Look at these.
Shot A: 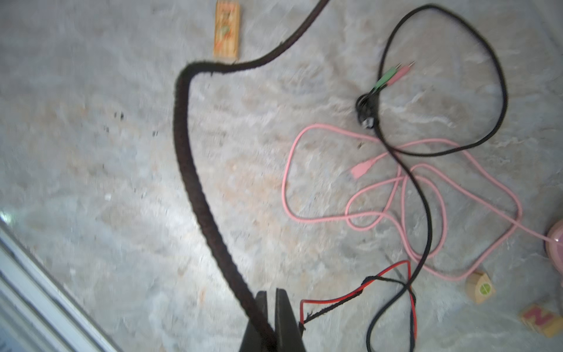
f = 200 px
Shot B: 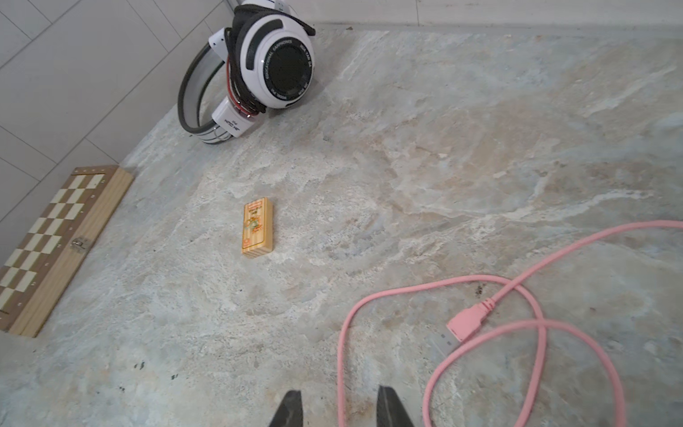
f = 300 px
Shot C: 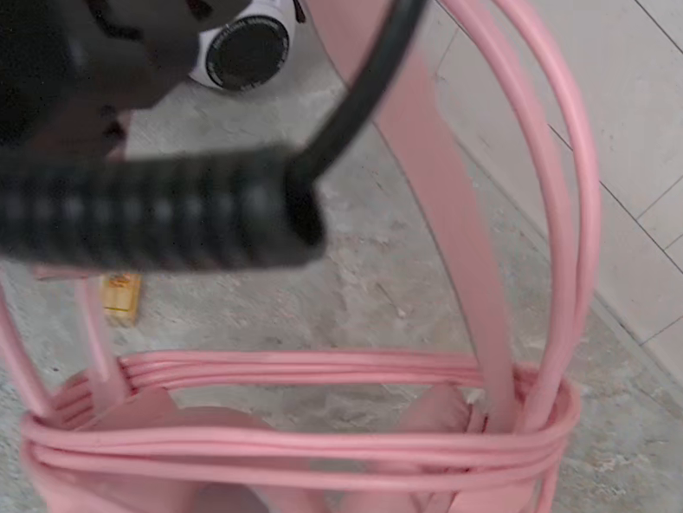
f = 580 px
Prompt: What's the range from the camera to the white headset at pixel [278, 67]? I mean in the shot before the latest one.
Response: Looks like 37.1 cm.

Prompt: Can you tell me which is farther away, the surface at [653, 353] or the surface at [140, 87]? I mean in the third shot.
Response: The surface at [653, 353] sits farther back.

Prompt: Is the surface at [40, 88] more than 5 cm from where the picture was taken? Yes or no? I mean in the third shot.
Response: Yes.

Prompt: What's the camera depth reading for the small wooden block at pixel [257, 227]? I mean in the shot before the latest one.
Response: The depth is 31.2 cm.

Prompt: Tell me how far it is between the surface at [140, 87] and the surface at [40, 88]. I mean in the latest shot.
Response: My estimate is 1.5 cm.

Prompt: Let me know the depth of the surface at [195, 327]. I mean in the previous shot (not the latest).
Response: The camera is 29.1 cm from the surface at [195, 327].

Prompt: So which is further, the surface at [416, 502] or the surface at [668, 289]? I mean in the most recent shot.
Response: The surface at [668, 289].

